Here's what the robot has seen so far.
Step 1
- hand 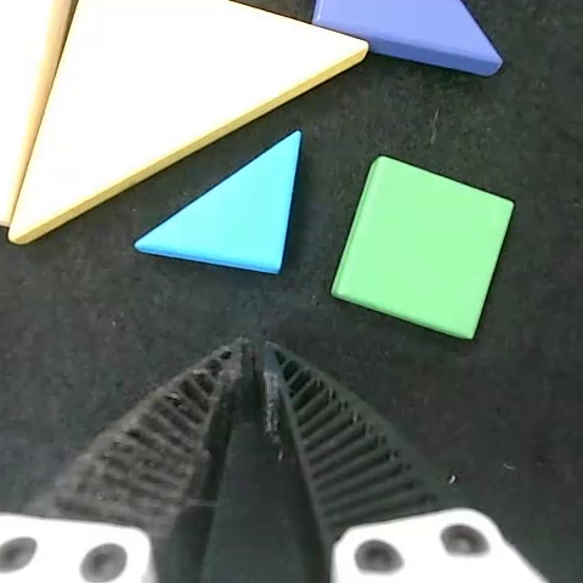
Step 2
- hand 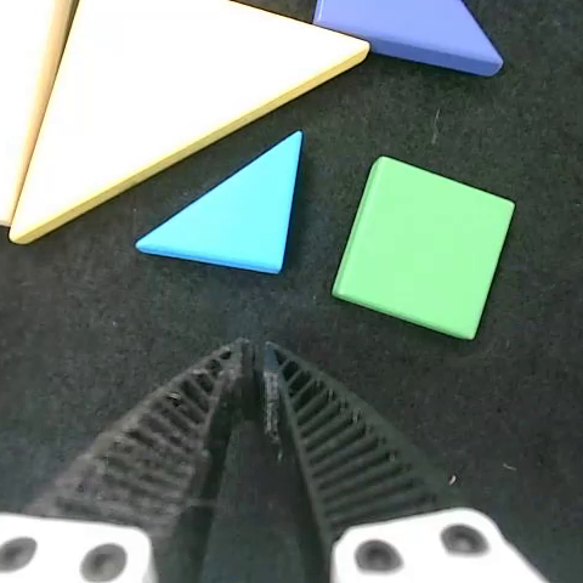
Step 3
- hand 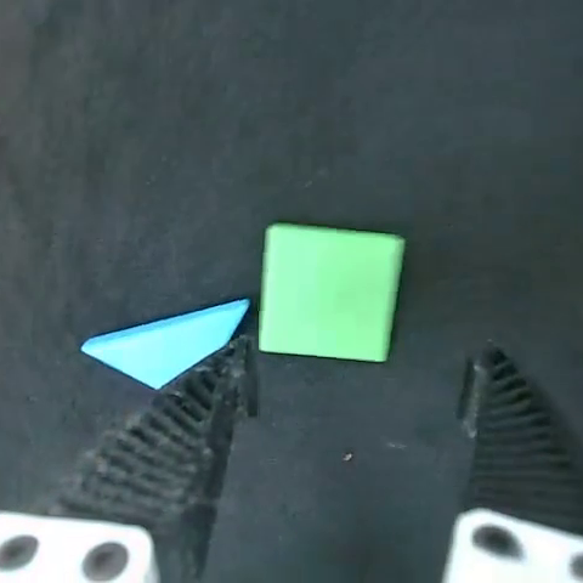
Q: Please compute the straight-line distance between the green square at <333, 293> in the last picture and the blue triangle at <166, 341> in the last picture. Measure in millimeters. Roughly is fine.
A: 49 mm
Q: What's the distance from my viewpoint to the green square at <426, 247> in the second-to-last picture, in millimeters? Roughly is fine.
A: 130 mm
